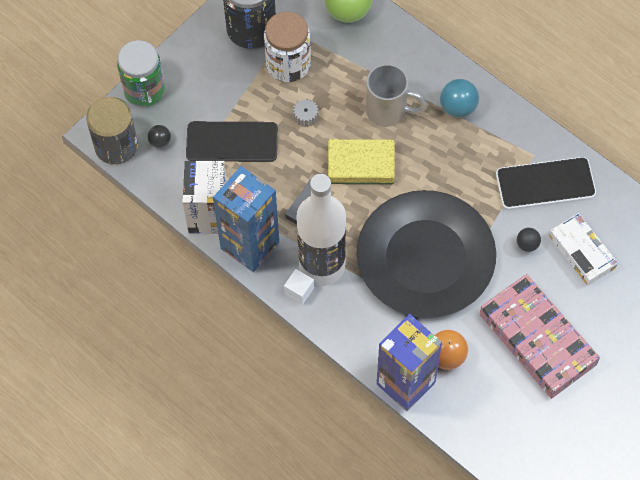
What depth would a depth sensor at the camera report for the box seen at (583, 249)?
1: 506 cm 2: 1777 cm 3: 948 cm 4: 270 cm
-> 4
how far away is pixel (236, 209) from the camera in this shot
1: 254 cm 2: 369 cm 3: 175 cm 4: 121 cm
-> 1
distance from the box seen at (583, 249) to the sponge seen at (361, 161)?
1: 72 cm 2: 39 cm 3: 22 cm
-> 2
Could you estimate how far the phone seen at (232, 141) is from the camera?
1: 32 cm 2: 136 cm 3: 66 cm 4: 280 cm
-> 4
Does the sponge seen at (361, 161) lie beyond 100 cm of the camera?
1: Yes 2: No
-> 1
